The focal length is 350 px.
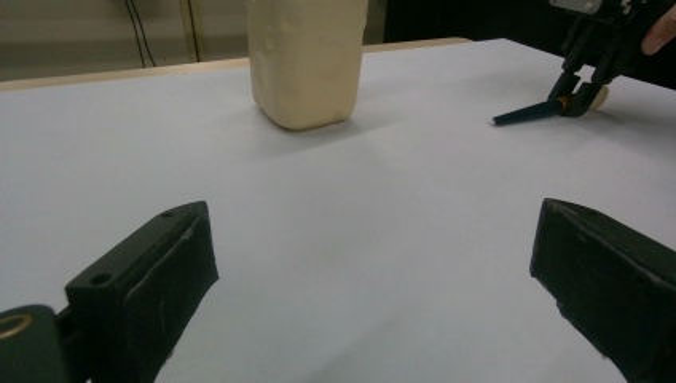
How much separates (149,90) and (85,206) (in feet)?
0.620

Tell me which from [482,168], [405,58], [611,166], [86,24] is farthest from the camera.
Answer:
[86,24]

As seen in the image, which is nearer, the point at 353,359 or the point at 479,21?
the point at 353,359

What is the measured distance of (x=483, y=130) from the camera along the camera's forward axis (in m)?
0.345

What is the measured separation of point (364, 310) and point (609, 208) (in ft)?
0.705

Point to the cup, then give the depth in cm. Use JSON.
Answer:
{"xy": [308, 61], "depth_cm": 26.8}

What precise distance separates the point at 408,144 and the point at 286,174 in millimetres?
118

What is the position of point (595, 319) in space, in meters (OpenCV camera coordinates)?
(0.055, 0.028, 0.074)

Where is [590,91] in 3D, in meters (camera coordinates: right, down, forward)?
(0.270, -0.107, 0.367)

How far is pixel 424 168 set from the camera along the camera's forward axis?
28.0 cm

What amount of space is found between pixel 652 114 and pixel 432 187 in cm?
36.4

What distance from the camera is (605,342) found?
7.2 centimetres

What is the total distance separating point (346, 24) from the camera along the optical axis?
0.269 metres

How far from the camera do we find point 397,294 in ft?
0.593

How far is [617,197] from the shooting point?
270 mm

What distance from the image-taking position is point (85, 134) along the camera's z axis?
0.279 m

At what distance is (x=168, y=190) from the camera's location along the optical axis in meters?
0.231
